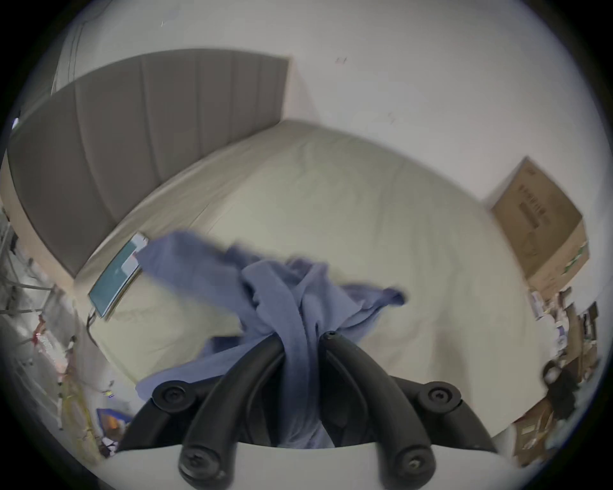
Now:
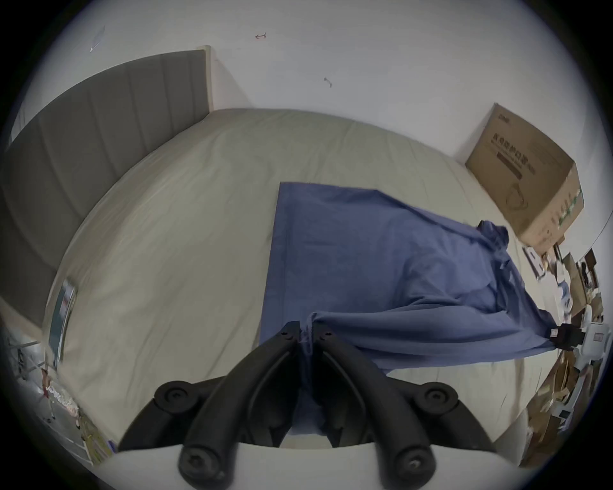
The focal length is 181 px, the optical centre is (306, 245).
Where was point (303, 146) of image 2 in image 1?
[375, 175]
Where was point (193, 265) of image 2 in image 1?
[313, 247]
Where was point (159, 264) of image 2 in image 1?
[280, 240]
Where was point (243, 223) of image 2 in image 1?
[347, 226]
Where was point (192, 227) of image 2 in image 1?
[306, 219]
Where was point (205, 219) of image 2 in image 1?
[316, 216]
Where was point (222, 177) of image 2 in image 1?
[320, 186]
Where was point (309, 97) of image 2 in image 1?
[372, 127]
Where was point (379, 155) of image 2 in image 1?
[428, 194]
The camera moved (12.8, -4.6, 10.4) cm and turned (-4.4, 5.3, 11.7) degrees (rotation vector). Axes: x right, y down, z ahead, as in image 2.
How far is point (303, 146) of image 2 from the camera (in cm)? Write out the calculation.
Match in image 1: (375, 175)
Lens distortion: too large to triangulate
Depth by eye ≈ 43.4 cm
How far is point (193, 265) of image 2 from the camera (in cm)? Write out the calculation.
Match in image 1: (313, 247)
Lens distortion: too large to triangulate
Depth by eye ≈ 20.5 cm
